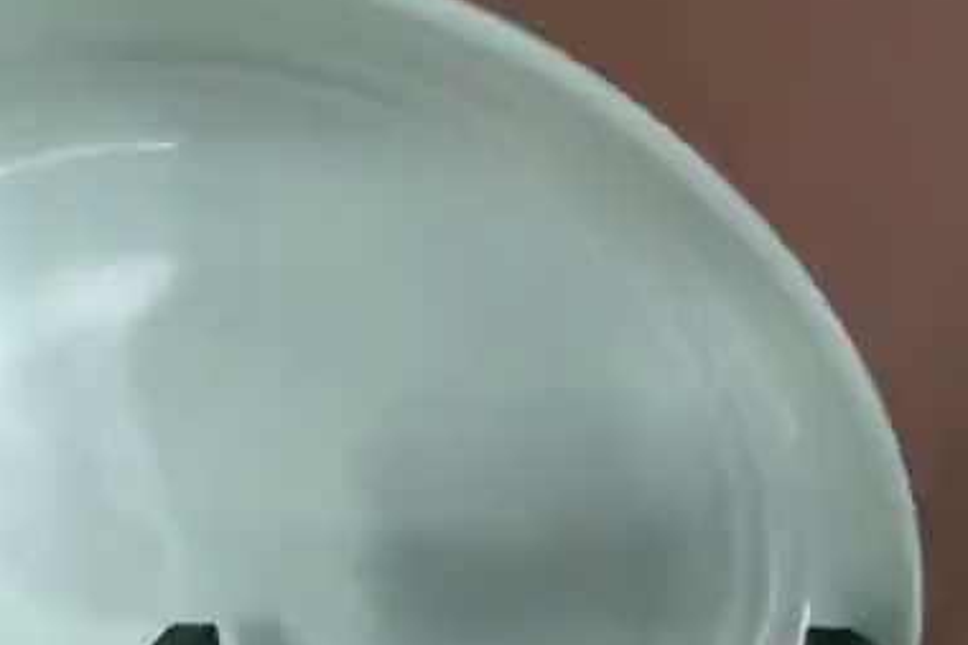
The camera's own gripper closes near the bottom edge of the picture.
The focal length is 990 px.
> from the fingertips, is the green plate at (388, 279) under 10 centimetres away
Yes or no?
yes
